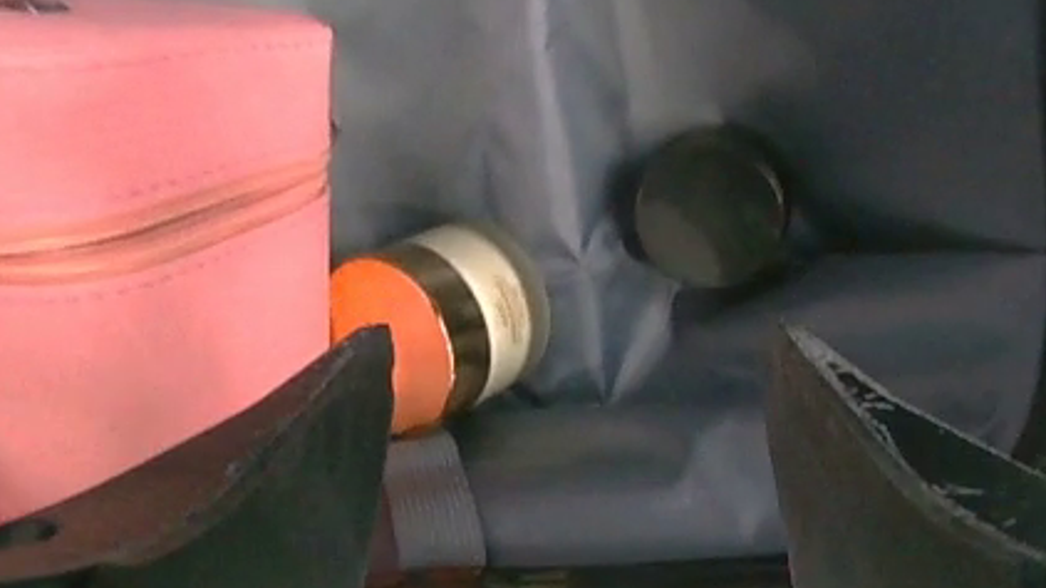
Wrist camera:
Question: Scanning the image from left to right, is the round black cap at pixel (705, 207) passed before the pink pouch?
Answer: No.

Question: If the pink pouch stays put and the orange-capped bottle at pixel (439, 323) is nudged so they touch, which way is the orange-capped bottle at pixel (439, 323) nudged, left or right, as the camera sees it?
Answer: Left.

Question: Seen from the reverse side of a transparent slide of this photo, which side of the orange-capped bottle at pixel (439, 323) is the round black cap at pixel (705, 207) on: left or right?
Answer: Left.

Question: If a portrait-mode effect kept the foreground crisp and blurred the background, which of the orange-capped bottle at pixel (439, 323) or the pink pouch would end up sharper?
Answer: The pink pouch.

Question: Starting at the camera, which would the arm touch after the longer straight move, the orange-capped bottle at pixel (439, 323) or the pink pouch?
Answer: The orange-capped bottle.

